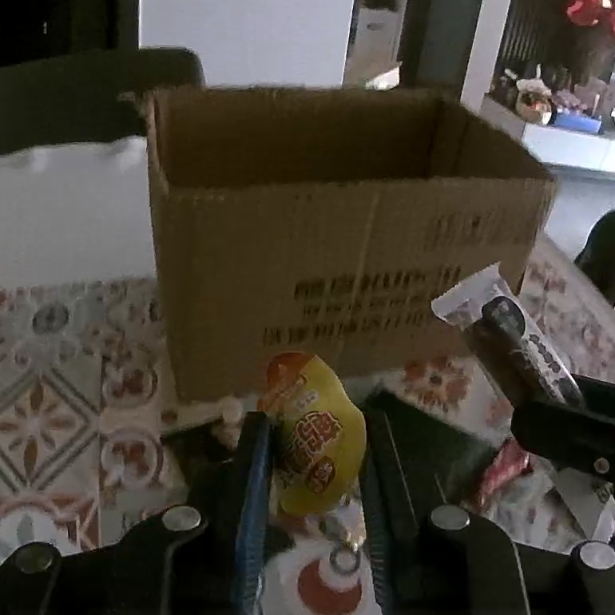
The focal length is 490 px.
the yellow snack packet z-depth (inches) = 4
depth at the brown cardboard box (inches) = 9
